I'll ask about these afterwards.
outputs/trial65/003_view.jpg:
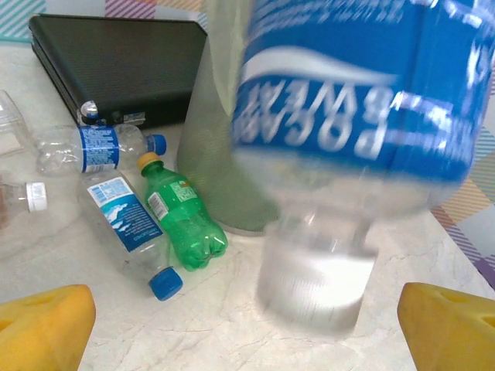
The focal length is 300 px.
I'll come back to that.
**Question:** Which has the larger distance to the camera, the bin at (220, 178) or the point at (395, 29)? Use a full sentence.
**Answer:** In this photo, of the bin at (220, 178) and the point at (395, 29), the more distant one is the bin at (220, 178).

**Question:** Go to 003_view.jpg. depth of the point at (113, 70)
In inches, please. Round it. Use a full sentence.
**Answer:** In camera coordinates, the point at (113, 70) has a depth of 17 inches.

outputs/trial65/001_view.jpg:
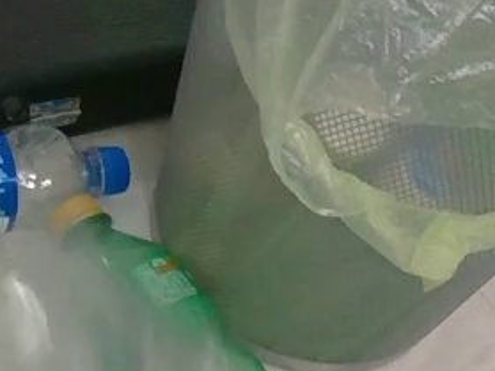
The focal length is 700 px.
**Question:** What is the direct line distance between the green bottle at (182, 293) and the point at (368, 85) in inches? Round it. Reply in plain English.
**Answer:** Straight-line distance, the green bottle at (182, 293) to the point at (368, 85): 7 inches.

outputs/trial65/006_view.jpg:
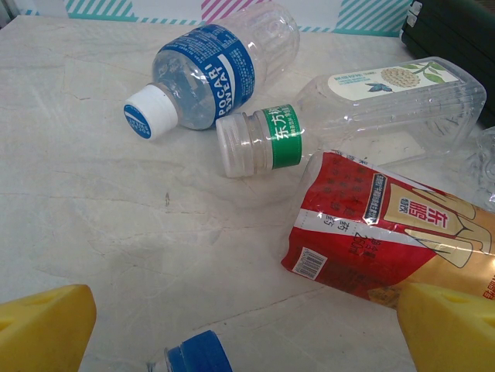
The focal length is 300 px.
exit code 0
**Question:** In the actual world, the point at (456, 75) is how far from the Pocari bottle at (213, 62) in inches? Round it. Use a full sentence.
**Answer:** The direct distance between the point at (456, 75) and the Pocari bottle at (213, 62) works out to 6 inches.

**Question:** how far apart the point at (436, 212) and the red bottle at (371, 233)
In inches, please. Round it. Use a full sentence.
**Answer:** The direct distance between the point at (436, 212) and the red bottle at (371, 233) works out to 1 inch.

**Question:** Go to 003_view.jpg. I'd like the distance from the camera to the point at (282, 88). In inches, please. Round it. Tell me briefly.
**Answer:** The point at (282, 88) is at a depth of 3 inches.

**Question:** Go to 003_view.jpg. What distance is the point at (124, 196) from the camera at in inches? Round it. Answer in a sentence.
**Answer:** The distance from the camera to the point at (124, 196) comes out to 13 inches.

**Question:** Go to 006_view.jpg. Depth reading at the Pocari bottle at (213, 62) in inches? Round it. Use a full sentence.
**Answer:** Measured from the camera, the Pocari bottle at (213, 62) is 8 inches away.

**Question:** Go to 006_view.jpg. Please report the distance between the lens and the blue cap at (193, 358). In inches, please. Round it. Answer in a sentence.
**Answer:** The distance from the camera to the blue cap at (193, 358) comes out to 4 inches.

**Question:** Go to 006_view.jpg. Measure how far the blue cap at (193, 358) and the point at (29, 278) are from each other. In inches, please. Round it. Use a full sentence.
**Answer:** Between the blue cap at (193, 358) and the point at (29, 278), the distance is 4 inches.

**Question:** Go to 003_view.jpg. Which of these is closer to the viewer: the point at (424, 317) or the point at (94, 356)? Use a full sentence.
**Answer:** Comparing the point at (424, 317) and the point at (94, 356), the smaller distance from the camera belongs to the point at (424, 317).

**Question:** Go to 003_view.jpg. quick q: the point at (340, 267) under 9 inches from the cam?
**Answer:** yep

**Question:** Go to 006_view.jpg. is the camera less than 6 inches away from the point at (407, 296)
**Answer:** yep

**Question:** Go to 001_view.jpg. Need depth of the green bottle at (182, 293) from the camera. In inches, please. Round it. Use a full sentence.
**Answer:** By my estimate, the green bottle at (182, 293) is 14 inches from the camera.

